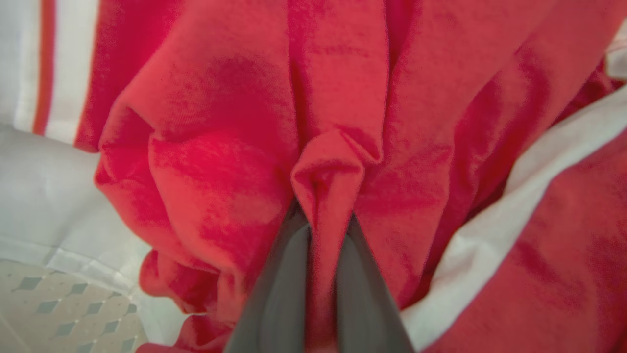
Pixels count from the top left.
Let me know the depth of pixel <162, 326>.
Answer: I'd estimate 0.121 m.
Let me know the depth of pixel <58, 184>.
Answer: I'd estimate 0.102 m.
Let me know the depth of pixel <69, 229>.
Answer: I'd estimate 0.111 m.
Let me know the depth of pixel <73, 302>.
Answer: I'd estimate 0.105 m.
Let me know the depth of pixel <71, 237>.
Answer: I'd estimate 0.113 m.
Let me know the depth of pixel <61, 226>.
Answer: I'd estimate 0.108 m.
